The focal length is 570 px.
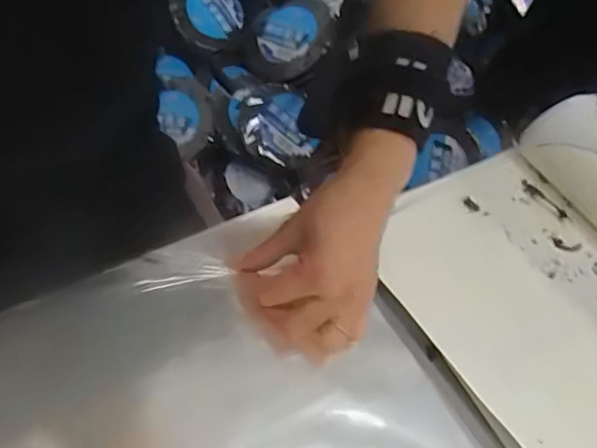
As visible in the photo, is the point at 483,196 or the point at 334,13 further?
the point at 334,13

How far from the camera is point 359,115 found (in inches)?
46.46

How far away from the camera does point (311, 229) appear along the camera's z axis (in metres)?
0.391

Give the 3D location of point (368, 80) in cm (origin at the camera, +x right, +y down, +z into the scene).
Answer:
(13.9, -29.8, 119.7)

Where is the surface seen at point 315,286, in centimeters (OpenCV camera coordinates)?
(1.0, 4.1, 38.2)

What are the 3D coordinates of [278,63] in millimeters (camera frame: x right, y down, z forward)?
(-47, -344, 1213)

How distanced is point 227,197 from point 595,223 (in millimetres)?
764

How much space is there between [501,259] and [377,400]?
17.5 cm

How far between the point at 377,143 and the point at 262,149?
0.767 metres

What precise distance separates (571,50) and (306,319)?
0.931 metres

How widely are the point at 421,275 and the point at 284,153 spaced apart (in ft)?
2.247

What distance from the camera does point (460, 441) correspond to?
0.401 m

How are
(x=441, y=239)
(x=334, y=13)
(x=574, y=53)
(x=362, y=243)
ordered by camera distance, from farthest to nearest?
(x=334, y=13) > (x=574, y=53) > (x=441, y=239) > (x=362, y=243)

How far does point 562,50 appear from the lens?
3.706 ft

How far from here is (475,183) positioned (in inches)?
21.11

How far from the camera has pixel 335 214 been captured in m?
0.397

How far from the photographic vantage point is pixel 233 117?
116.9cm

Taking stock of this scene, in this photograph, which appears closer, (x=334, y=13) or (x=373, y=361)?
(x=373, y=361)

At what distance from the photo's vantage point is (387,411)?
41.4cm

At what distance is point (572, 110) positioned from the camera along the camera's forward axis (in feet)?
1.774

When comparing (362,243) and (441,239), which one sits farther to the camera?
(441,239)

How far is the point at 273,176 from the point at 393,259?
673mm

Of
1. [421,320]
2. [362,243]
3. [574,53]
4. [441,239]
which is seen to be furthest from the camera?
[574,53]
